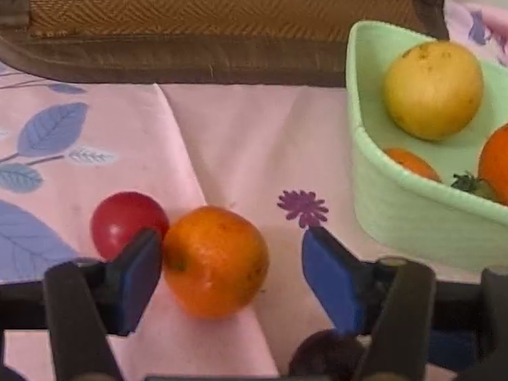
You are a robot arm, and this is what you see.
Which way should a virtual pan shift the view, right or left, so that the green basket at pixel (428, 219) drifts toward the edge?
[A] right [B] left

B

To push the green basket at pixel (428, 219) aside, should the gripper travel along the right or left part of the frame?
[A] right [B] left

A

